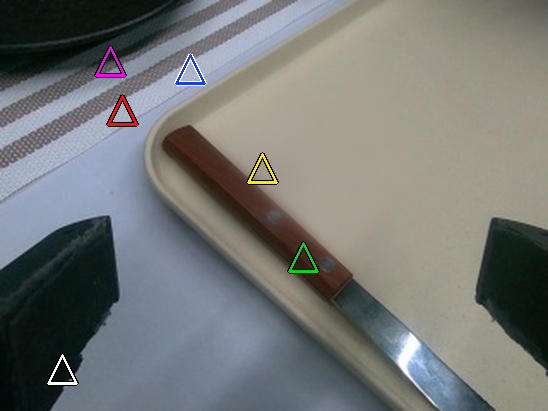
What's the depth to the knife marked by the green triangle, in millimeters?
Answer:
about 141 millimeters
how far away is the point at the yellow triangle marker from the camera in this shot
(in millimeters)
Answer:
about 174 millimeters
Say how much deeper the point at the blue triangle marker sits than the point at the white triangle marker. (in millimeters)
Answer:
about 141 millimeters
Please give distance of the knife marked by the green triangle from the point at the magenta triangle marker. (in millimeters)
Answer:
about 156 millimeters
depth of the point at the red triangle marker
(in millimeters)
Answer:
about 185 millimeters
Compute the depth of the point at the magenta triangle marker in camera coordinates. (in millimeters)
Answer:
about 203 millimeters
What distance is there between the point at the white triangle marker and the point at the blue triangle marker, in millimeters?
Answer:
about 177 millimeters
